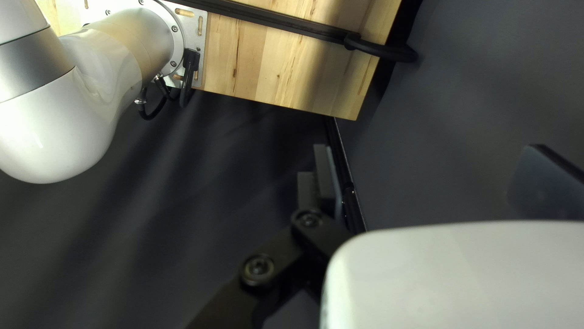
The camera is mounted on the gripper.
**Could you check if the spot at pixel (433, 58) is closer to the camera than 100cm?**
Yes

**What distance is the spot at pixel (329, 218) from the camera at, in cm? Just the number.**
10.3

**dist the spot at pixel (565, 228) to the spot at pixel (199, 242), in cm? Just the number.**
68.0

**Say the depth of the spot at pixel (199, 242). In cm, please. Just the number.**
68.7

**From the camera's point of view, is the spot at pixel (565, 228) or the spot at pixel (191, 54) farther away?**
spot at pixel (191, 54)

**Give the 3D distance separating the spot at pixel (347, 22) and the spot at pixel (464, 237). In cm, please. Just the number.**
49.6

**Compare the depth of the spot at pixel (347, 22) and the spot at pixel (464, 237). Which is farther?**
spot at pixel (347, 22)

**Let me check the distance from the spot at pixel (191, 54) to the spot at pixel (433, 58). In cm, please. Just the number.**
40.6

